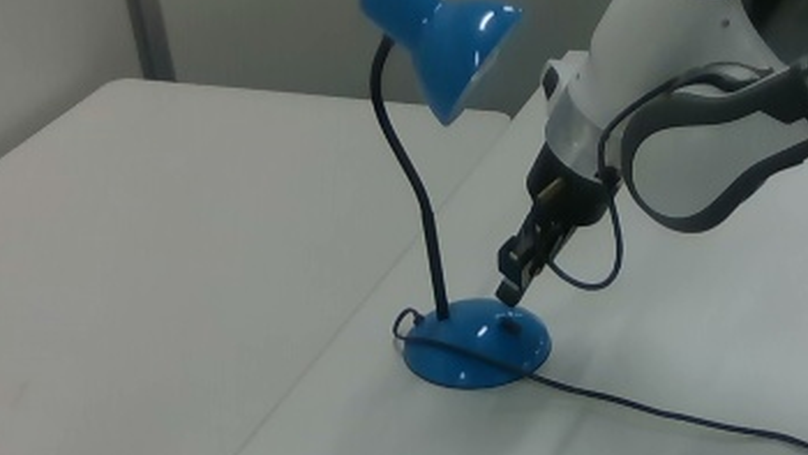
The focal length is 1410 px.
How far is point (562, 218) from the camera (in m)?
1.188
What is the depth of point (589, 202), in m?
1.175
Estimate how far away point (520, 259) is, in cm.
119.9
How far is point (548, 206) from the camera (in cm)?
118.4
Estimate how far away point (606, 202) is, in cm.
118.6
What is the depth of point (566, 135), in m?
1.135
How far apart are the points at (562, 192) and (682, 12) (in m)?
0.192
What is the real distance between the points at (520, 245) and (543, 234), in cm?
2.2
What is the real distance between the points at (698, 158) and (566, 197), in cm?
19.9
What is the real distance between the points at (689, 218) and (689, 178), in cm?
3.4
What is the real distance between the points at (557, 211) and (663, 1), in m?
0.210
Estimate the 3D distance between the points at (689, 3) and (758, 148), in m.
0.136
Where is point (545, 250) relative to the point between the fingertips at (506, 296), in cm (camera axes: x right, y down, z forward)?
3.3, -3.3, -7.2
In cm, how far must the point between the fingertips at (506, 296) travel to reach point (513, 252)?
10.8
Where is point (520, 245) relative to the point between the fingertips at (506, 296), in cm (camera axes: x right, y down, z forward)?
1.0, -3.3, -10.3
